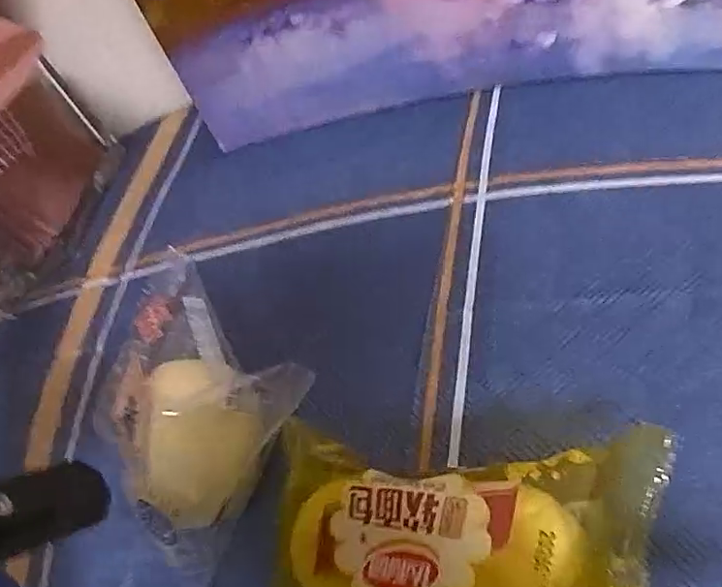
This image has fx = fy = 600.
Query: Camera distance of pixel (586, 349) in centimetres? Format: JSON
Result: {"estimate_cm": 17.4}
Query: What's the depth to pixel (411, 34) in centimetres? Format: JSON
Result: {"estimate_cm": 25.8}
Query: What's the distance to pixel (527, 585) from the camera position in centimetres? Format: JSON
Result: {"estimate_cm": 10.6}
Query: Could you tell me how far apart pixel (680, 260) and pixel (586, 349) really are in centimetres? Format: JSON
Result: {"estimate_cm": 4.6}
Query: Between pixel (411, 34) and pixel (465, 555), how far is it in centimetres? Format: JSON
Result: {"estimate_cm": 22.7}
Query: In this image, is pixel (433, 308) over 11 cm away from the camera? Format: JSON
Result: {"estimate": true}
